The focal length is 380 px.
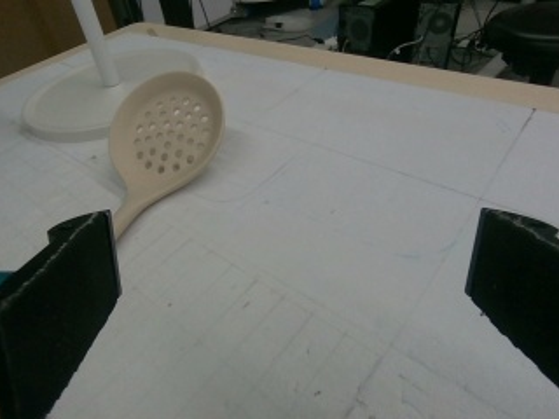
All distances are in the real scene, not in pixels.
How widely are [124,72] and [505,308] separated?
1.566 feet

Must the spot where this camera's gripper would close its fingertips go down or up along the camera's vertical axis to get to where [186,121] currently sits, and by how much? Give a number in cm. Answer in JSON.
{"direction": "up", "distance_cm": 7.9}

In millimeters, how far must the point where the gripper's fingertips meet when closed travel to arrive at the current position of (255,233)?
135

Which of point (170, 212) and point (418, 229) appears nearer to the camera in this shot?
point (418, 229)

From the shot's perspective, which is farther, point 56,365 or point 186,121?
point 186,121

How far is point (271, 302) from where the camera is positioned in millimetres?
205

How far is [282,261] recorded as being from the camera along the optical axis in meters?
0.227

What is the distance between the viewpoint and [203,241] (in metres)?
0.245

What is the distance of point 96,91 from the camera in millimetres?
418

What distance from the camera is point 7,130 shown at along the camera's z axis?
1.308 ft

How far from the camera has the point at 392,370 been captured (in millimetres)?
173

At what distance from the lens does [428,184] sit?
10.36 inches

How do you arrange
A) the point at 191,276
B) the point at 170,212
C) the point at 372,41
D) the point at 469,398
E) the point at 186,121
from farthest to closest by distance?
1. the point at 372,41
2. the point at 186,121
3. the point at 170,212
4. the point at 191,276
5. the point at 469,398

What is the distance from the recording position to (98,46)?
0.395 meters

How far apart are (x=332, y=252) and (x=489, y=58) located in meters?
1.851

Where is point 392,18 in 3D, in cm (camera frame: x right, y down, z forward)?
(43.8, -74.8, 151.4)

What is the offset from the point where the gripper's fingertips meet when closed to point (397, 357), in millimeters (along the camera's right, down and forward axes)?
(54, 59, 65)

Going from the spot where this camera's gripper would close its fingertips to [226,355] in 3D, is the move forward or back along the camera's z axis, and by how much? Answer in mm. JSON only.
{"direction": "forward", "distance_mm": 73}

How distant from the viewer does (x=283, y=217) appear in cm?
25.4

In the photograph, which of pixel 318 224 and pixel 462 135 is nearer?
pixel 318 224

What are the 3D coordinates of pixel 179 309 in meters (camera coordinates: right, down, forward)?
(-0.056, 0.056, 0.207)

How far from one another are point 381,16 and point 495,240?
5.269ft

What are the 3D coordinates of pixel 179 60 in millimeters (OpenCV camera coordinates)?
(-125, -186, 462)

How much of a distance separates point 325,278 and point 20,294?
17.3 centimetres

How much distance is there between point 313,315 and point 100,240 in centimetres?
13.7

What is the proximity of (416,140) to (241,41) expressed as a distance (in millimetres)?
333

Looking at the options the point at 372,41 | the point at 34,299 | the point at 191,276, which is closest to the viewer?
the point at 34,299
